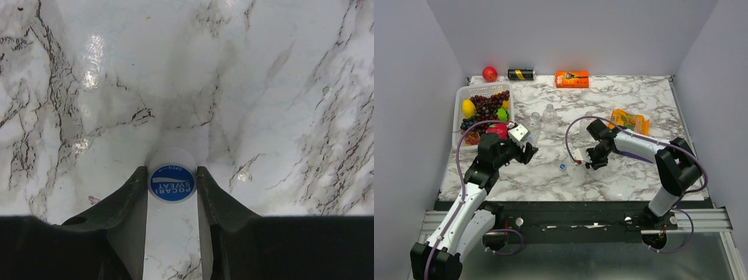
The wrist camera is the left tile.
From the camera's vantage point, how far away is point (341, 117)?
145mm

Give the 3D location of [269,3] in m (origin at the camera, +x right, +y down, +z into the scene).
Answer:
(0.039, -0.065, 0.118)

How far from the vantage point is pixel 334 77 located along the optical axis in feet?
0.442

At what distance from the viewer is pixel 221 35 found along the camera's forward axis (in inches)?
4.88

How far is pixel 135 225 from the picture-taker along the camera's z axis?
9.1 cm

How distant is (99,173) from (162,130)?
0.050 metres

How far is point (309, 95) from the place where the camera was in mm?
139

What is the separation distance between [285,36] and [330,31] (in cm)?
2.2

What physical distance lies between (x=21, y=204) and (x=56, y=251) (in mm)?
153

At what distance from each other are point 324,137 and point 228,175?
62mm

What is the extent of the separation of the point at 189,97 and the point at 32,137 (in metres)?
0.095

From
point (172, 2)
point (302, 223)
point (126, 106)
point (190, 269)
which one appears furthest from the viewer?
point (190, 269)

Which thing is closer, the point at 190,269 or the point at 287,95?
the point at 287,95

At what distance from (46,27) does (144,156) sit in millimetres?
84

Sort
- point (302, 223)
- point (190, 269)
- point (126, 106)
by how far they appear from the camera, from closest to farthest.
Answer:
point (302, 223) < point (126, 106) < point (190, 269)

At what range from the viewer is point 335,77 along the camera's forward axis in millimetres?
135

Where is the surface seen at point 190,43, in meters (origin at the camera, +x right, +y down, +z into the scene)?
(0.002, -0.048, 0.125)

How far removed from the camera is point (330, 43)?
0.417 feet

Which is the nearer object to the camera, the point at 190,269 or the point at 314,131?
the point at 314,131

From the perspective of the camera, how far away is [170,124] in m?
0.143

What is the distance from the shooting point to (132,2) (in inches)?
4.58

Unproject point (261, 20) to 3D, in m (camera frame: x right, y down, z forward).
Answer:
(0.036, -0.058, 0.121)
